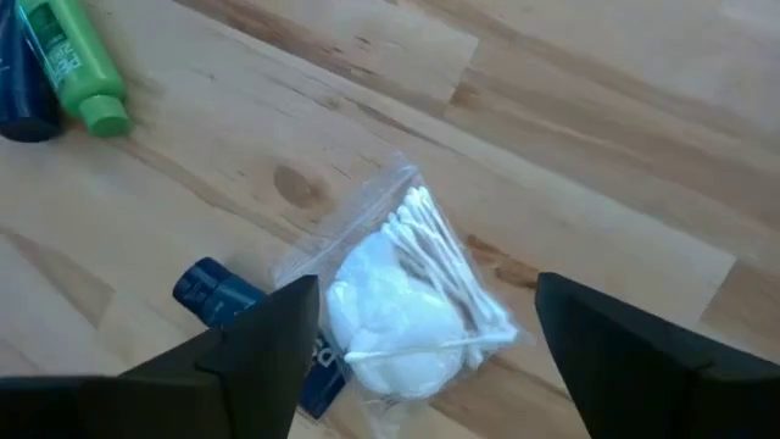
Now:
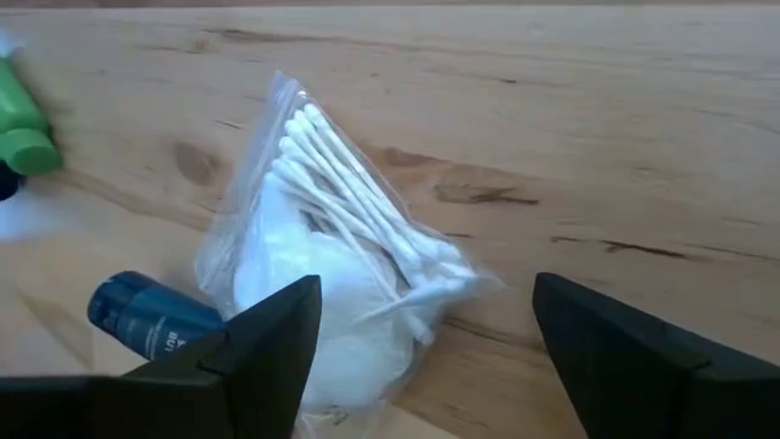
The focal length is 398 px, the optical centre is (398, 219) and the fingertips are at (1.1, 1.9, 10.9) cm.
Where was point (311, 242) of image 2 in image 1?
[413, 286]
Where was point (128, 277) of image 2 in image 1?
[213, 267]
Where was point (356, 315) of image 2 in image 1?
[441, 342]
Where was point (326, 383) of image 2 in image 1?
[403, 382]
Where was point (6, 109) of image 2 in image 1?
[98, 74]
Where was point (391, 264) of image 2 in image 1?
[465, 312]
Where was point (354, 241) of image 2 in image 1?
[443, 293]
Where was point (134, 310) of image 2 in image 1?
[220, 294]
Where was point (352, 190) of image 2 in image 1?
[448, 259]
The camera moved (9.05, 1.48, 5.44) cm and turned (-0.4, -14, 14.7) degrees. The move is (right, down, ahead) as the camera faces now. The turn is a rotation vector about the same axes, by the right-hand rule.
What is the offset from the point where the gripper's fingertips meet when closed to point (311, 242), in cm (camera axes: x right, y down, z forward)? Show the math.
In image 1: (413, 286)
Lens distortion: small
With the camera's turn undone = (413, 286) rotated by (0.4, 14, -14.7) degrees = (529, 267)
Disparity in x = 529 - 311 = 218 px
Pixels from centre = 529 - 398 = 131 px
Depth = (focal length * move right - pixels from centre * move ahead) / disparity = (398 * 9.05 - 131 * 5.44) / 218 = (3601.9 - 712.64) / 218 = 2889.26 / 218 = 13.3 cm
Right of the camera = (x - centre x) * depth / focal length = (311 - 398) * 13.3 / 398 = -2.9 cm
Down from the camera = (y - centre y) * depth / focal length = (242 - 219) * 13.3 / 398 = 0.8 cm
From the fingertips = (right, down, depth) - fingertips = (-2.9, 0.8, 13.3) - (1.1, 1.9, 10.9) = (-4.0, -1.1, 2.4) cm
Between the fingers? no
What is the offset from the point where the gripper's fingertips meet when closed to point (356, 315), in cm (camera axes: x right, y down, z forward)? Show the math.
In image 1: (441, 342)
Lens distortion: small
With the camera's turn undone = (441, 342) rotated by (0.4, 14, -14.7) degrees = (575, 318)
Disparity in x = 575 - 356 = 219 px
Pixels from centre = 575 - 398 = 177 px
Depth = (focal length * move right - pixels from centre * move ahead) / disparity = (398 * 9.05 - 177 * 5.44) / 219 = (3601.9 - 962.88) / 219 = 2639.02 / 219 = 12.1 cm
Right of the camera = (x - centre x) * depth / focal length = (356 - 398) * 12.1 / 398 = -1.3 cm
Down from the camera = (y - centre y) * depth / focal length = (315 - 219) * 12.1 / 398 = 2.9 cm
From the fingertips = (right, down, depth) - fingertips = (-1.3, 2.9, 12.1) - (1.1, 1.9, 10.9) = (-2.4, 1.0, 1.2) cm
Between the fingers? maybe
